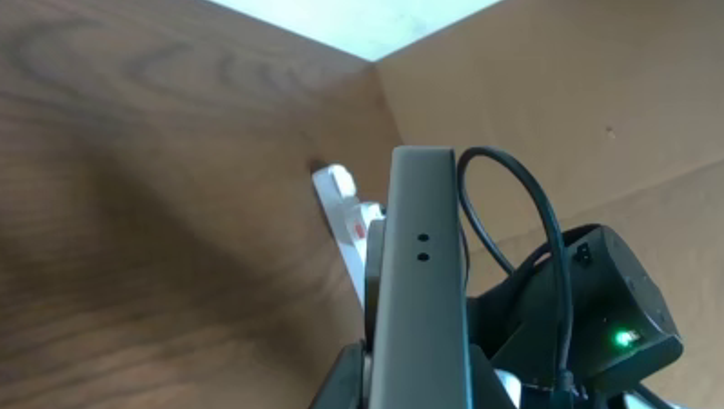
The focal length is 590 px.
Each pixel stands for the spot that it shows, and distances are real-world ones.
distance from the spot at pixel <254, 339> to the spot at pixel <614, 44>: 793 mm
the spot at pixel <612, 406> or the spot at pixel <577, 377> in front: The spot at pixel <577, 377>
measured depth of the spot at pixel <614, 44>: 969 mm
camera depth of the spot at pixel <75, 408>: 359 mm
depth difference (the spot at pixel <458, 46> farther than the spot at pixel <254, 339>): 555 mm
